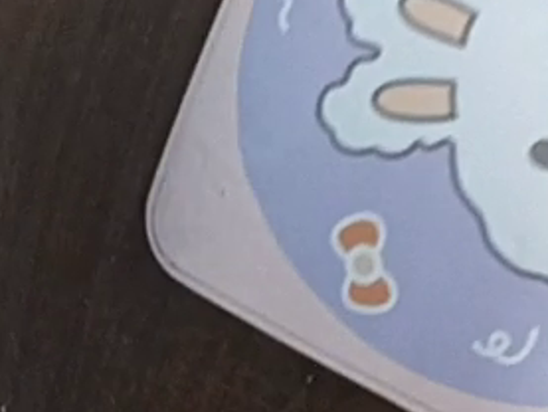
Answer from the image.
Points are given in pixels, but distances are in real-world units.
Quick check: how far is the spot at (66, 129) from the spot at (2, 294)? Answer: 8.4 cm
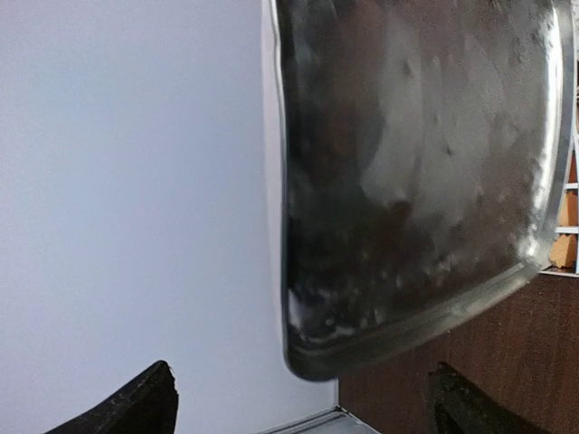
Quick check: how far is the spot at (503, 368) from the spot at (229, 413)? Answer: 54.3 cm
